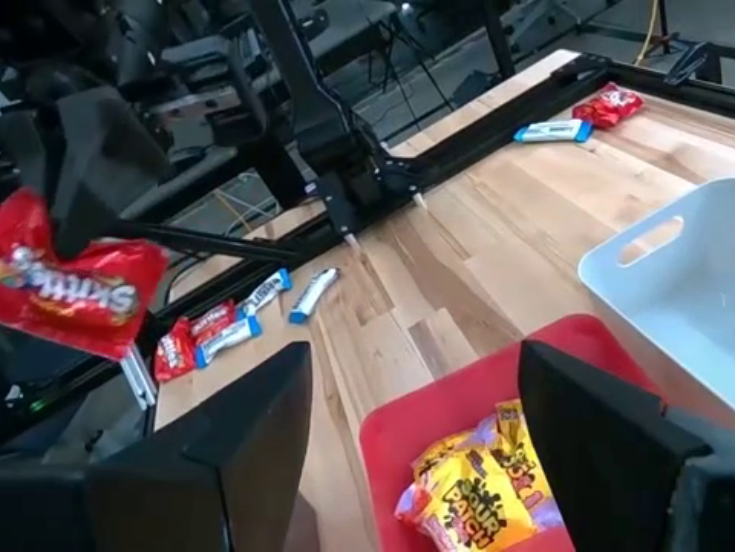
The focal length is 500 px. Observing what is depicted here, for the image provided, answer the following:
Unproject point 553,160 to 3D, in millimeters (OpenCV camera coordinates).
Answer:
(228, -142, 604)

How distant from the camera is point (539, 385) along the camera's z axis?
9.3cm

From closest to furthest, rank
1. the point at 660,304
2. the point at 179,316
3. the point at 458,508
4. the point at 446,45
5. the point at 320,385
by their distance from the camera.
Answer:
the point at 458,508 → the point at 660,304 → the point at 320,385 → the point at 179,316 → the point at 446,45

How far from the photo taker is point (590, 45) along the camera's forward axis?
8.968 feet

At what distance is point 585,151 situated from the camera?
1.922 feet

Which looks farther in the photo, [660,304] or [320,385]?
[320,385]

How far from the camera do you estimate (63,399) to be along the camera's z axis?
709mm

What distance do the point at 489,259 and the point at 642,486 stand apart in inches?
18.70

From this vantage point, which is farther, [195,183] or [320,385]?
[195,183]

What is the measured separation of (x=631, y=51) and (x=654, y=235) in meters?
2.58

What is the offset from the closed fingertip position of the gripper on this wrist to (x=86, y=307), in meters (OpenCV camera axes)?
(-0.137, -0.005, 0.111)

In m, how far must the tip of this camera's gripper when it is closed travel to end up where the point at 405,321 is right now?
0.41

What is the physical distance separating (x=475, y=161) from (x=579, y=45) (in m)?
2.63

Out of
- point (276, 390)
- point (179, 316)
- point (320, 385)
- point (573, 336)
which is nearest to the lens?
point (276, 390)

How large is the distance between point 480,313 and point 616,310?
17.5 centimetres

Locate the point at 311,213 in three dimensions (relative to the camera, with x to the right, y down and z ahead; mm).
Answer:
(-89, -100, 799)

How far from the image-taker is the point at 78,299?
0.719ft

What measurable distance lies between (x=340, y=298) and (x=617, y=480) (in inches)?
20.99

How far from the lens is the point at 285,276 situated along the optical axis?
0.67 m

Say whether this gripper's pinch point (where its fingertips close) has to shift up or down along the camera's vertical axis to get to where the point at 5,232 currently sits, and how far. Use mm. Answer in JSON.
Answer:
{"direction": "up", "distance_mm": 37}

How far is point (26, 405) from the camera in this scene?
2.352 feet

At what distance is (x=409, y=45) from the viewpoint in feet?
11.73

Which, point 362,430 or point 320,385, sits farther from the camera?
point 320,385

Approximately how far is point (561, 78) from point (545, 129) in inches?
4.54

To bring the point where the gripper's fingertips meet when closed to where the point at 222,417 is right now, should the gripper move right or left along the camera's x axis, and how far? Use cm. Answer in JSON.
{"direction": "left", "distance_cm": 3.3}

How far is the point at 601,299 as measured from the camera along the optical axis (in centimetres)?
32.5

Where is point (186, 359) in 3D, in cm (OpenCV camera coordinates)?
(-23.0, 10.6, 63.3)
